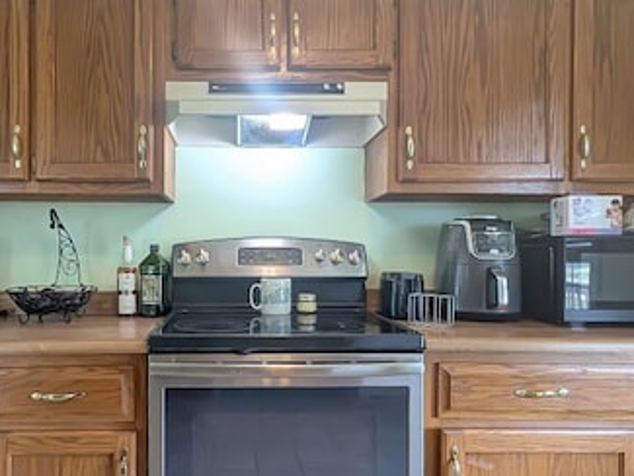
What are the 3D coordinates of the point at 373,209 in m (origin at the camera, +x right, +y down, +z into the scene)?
(0.19, -0.10, 2.65)

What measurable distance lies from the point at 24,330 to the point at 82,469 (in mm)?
438

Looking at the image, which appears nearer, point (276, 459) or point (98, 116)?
point (276, 459)

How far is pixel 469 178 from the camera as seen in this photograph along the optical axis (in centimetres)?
236

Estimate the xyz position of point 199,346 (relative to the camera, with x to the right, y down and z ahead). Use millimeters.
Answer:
(-301, 278, 1833)

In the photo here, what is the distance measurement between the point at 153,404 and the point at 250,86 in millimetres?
950

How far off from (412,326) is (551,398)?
43 cm

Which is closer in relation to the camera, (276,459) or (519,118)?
(276,459)

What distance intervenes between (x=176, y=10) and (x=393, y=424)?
4.60ft

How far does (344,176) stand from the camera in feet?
8.68

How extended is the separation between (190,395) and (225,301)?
0.71 metres

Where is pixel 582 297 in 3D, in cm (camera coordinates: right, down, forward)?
(79, 19, 228)

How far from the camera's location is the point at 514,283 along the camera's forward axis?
7.89 feet

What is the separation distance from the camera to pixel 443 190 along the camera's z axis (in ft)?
7.76

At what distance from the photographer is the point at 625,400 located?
1979mm

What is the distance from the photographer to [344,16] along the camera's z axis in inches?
92.3

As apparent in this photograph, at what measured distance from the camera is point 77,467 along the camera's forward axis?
1803mm

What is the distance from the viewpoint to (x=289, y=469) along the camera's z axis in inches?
73.8

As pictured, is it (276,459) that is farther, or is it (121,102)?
(121,102)

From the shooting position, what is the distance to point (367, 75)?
2344mm

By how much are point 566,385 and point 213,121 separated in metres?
1.33
